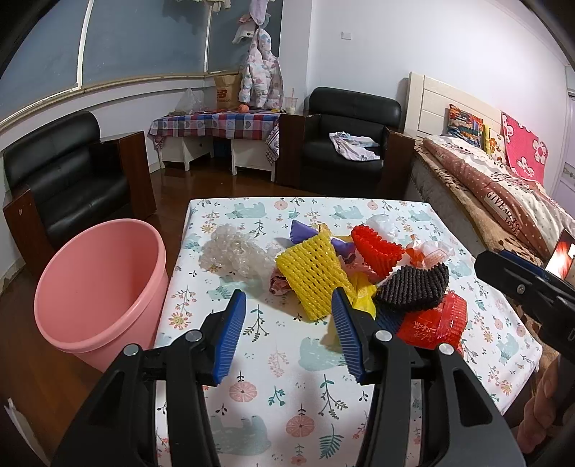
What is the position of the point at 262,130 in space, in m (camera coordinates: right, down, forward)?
(-0.182, -0.757, 1.446)

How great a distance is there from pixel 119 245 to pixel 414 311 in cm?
42.2

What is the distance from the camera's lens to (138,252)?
11.54 inches

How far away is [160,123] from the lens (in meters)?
1.619

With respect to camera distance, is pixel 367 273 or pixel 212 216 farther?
pixel 212 216

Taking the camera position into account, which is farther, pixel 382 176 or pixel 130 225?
pixel 382 176

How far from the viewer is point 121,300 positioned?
0.325 metres

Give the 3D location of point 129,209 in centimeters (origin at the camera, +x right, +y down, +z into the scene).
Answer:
(-89.5, -15.2, 101.1)

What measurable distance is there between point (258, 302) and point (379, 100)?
1949 millimetres

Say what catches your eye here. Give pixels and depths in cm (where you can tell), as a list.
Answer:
- paper bag [227, 91]: 158.0 cm
- red foam net [377, 249]
- pink bin [104, 287]: 28.7 cm
- yellow foam net [310, 272]
- table [413, 212]: 42.8 cm

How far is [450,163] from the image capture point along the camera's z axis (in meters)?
0.776

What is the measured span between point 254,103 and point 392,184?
1.323 m

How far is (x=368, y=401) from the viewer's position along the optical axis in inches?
5.76

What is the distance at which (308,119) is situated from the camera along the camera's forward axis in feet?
4.393

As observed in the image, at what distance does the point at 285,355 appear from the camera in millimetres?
187

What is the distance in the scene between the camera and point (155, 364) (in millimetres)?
61

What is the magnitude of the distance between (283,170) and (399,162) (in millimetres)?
810
